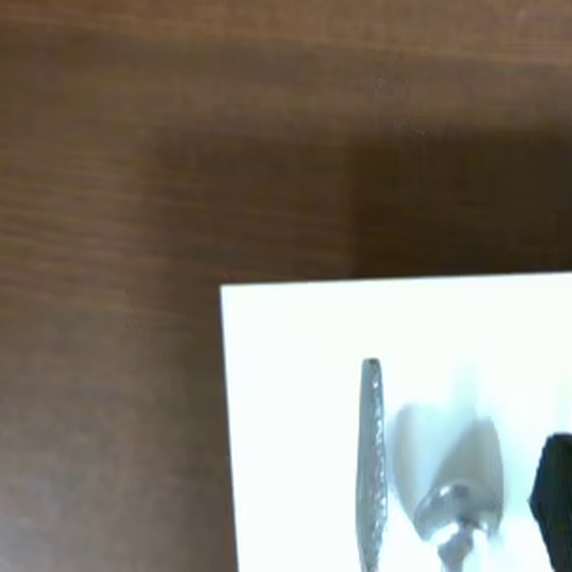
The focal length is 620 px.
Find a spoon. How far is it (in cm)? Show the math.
Location: (457, 515)
Edges: (417, 511), (473, 544)
Size in pixels = sqrt((473 - 417)^2 + (544 - 511)^2) = 65 px
Real size ≈ 2.2 cm
Depth = focal length * real size / size in pixels = 620 * 2.2 / 65 = 21.0 cm
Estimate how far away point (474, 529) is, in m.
0.21
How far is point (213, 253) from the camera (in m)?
0.22
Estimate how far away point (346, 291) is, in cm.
16.3
